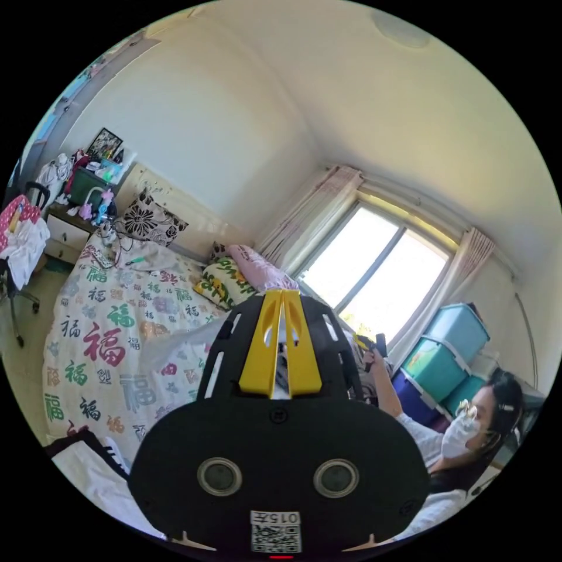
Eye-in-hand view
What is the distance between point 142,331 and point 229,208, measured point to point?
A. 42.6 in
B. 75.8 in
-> B
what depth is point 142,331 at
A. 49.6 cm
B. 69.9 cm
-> B
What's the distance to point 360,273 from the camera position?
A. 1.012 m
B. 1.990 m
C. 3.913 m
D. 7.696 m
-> B
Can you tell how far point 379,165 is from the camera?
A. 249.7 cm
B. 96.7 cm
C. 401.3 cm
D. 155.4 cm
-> D
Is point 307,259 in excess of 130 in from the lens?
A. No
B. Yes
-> A
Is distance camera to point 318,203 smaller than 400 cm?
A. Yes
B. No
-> A
